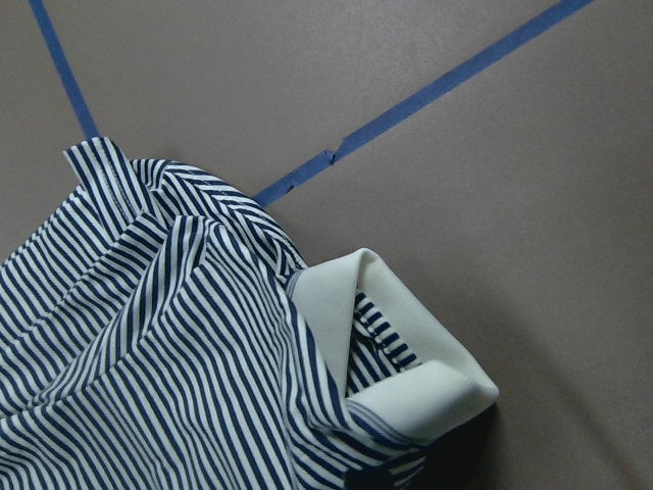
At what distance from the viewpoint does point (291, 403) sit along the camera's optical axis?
197mm

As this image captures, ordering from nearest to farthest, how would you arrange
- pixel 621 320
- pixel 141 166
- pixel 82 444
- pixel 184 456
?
pixel 621 320 → pixel 184 456 → pixel 82 444 → pixel 141 166

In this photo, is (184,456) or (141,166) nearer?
(184,456)

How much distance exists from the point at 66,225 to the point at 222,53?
0.14 metres

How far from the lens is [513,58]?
0.25 meters

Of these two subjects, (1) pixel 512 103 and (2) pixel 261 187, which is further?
(2) pixel 261 187

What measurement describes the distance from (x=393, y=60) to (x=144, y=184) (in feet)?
0.53

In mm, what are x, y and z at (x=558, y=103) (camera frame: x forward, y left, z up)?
(242, -118, 72)

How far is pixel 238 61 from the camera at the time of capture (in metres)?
0.29

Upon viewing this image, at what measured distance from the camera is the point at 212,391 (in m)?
0.23

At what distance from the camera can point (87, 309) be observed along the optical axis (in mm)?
268

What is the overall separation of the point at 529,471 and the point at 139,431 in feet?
0.63

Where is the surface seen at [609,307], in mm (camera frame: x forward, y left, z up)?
(219, -131, -30)

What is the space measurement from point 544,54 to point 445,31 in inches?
2.15

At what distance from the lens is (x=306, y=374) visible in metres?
0.20

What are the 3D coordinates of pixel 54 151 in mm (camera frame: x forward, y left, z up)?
(318, 184, 62)

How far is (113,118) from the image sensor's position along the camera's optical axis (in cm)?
31.0

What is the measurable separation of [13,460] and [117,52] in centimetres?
26.1

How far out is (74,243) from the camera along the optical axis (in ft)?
0.92

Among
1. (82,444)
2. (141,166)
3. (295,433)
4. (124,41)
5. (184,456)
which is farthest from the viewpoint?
(124,41)

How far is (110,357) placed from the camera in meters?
0.25

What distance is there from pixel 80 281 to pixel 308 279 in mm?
134

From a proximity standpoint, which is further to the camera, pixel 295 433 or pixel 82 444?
pixel 82 444
